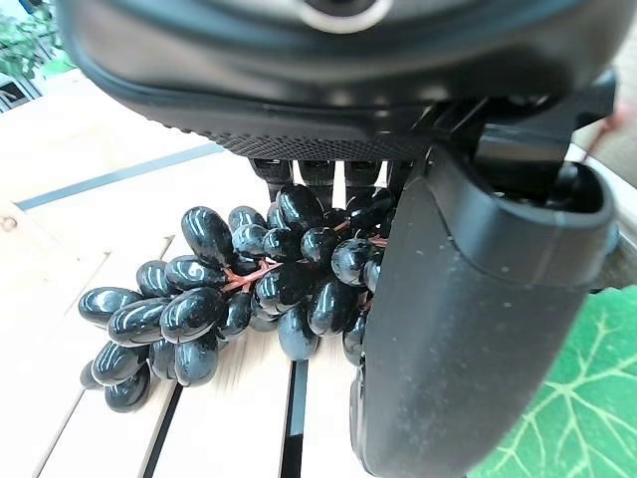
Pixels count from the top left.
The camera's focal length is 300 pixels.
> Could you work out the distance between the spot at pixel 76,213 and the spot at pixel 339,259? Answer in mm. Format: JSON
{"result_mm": 289}
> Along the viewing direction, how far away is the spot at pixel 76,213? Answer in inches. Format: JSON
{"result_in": 10.7}
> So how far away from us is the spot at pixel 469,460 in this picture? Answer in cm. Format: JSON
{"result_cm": 6.1}
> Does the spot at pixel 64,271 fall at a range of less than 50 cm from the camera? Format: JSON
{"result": true}
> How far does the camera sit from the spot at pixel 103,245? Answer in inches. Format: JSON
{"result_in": 8.9}
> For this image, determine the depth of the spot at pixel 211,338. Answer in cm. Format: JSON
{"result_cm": 12.8}
